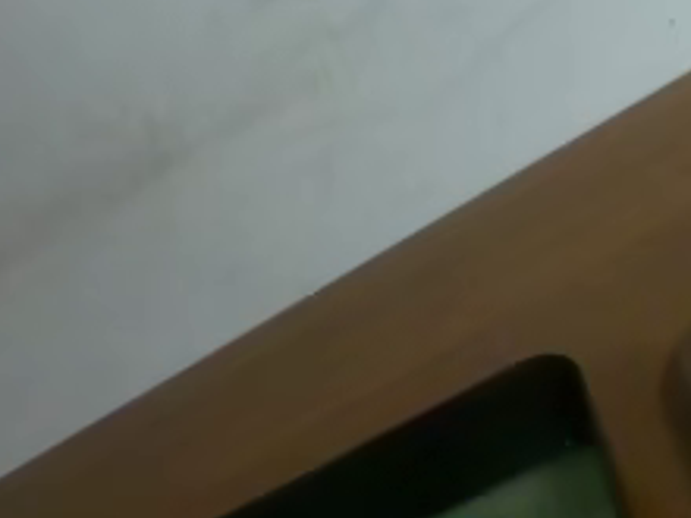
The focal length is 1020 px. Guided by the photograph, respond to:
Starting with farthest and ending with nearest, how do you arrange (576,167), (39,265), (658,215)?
(39,265) → (576,167) → (658,215)

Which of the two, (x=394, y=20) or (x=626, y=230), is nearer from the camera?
(x=626, y=230)

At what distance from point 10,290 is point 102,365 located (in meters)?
0.072

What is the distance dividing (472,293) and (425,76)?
0.145 metres

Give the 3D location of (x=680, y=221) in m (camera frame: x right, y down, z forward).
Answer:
(0.160, -0.018, 0.470)

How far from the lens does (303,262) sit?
2.151 ft

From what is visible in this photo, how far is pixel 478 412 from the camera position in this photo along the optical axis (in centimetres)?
37.9

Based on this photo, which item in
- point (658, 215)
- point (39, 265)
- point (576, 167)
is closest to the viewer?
point (658, 215)

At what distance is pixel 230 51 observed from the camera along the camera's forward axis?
601 mm

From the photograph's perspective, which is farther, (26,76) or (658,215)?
(26,76)

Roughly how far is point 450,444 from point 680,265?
0.139 m

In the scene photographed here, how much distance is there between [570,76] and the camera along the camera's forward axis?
0.603m

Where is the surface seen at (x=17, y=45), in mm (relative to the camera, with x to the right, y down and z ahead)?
(-178, -119, 602)

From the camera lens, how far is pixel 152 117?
2.030 feet

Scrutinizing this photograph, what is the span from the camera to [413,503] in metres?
0.398

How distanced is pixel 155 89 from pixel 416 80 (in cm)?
14.9

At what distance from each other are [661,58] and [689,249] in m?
0.195

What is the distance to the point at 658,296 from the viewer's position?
1.412 ft

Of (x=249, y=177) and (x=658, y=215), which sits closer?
(x=658, y=215)

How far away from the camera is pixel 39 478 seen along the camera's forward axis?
682 millimetres

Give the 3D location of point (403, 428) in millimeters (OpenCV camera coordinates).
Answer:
(23, 64, 388)

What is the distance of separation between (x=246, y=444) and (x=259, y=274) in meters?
0.139

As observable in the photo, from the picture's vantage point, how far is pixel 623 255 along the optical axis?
475 millimetres
